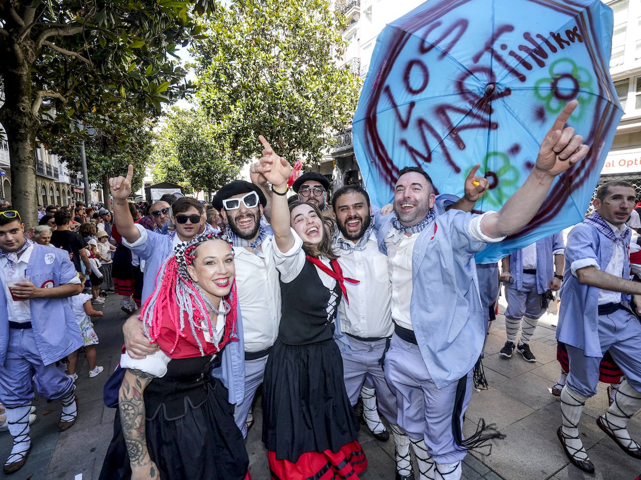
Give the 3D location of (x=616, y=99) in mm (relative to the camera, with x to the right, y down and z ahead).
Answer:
(1699, -810, 1961)

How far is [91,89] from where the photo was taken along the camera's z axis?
6449 mm

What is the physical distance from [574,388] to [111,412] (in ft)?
15.9

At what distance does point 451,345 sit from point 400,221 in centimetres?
91

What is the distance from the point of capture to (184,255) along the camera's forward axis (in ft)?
6.62

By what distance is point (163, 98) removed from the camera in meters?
5.31

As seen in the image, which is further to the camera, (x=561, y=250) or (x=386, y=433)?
(x=561, y=250)

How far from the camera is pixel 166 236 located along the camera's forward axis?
142 inches

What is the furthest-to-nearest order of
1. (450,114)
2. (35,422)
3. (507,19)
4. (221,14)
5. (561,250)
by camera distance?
(221,14), (561,250), (35,422), (450,114), (507,19)

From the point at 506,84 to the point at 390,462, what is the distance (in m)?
3.13

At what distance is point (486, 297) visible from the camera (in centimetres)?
403

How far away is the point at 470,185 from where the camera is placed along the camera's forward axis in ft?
7.49

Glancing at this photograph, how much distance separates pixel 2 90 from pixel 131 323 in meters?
5.98

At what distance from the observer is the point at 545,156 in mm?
1501

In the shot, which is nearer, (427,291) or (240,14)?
(427,291)

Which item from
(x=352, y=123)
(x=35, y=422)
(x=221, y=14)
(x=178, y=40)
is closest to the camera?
(x=352, y=123)

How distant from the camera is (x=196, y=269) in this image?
6.56 feet

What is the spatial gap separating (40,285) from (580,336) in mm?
5048

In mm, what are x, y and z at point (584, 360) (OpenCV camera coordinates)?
(2240, 1020, 2893)

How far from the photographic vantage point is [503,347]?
198 inches

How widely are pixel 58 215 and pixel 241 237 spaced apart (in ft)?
18.8

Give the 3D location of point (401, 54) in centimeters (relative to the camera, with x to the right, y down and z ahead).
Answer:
(59, -135, 249)

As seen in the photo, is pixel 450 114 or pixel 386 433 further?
pixel 386 433
